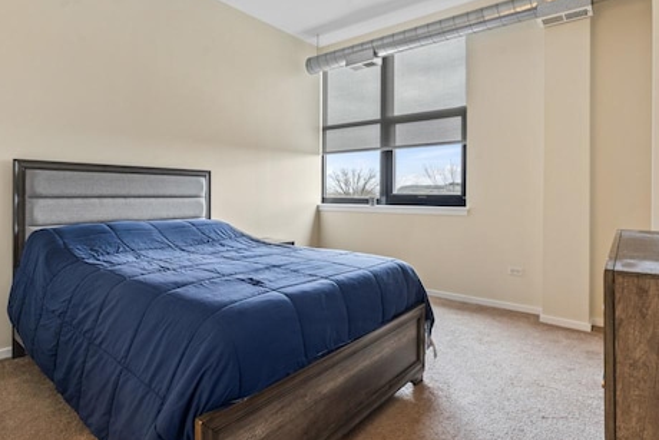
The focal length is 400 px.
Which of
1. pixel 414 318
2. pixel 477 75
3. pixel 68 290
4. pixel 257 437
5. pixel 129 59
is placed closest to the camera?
pixel 257 437

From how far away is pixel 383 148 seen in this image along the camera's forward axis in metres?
4.78

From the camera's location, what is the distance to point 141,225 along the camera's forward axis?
110 inches

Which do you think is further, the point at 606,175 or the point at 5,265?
the point at 606,175

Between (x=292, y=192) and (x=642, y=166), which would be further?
(x=292, y=192)

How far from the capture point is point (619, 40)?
135 inches

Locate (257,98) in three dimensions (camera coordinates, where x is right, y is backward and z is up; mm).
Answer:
(-798, -4263, 1324)

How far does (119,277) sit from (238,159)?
95.8 inches

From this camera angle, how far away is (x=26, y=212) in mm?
2473

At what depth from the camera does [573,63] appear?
3.50 metres

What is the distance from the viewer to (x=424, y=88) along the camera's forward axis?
14.8 ft

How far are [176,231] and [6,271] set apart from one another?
44.6 inches

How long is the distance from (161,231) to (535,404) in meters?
2.55

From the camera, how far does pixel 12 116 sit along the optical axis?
2.43 m

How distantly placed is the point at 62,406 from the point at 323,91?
14.3ft

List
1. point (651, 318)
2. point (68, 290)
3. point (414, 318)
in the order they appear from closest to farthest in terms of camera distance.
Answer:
point (651, 318) < point (68, 290) < point (414, 318)

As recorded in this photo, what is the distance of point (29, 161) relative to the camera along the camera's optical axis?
2.49m

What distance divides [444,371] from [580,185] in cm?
198

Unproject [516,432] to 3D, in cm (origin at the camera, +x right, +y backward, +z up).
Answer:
(87, -210, -100)

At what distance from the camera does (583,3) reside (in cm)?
326

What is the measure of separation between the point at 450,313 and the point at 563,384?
1339 millimetres

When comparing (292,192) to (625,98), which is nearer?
(625,98)

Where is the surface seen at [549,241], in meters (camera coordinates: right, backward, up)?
(1.84, -3.71, -0.17)
